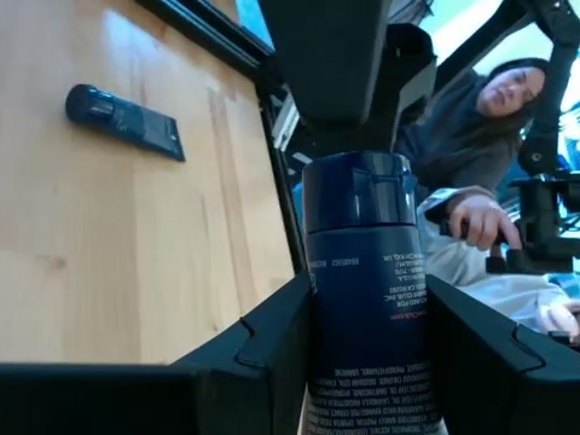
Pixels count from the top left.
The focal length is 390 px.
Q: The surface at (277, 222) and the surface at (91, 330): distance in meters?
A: about 0.242 metres
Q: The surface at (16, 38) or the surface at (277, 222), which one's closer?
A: the surface at (16, 38)
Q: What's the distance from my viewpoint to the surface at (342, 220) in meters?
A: about 0.089 metres
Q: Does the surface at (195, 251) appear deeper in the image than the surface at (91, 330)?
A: yes
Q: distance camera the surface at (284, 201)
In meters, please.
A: about 0.489 metres
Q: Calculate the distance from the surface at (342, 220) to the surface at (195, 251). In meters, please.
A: about 0.270 metres
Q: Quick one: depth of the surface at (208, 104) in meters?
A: about 0.457 metres
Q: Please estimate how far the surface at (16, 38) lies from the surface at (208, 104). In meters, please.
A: about 0.186 metres
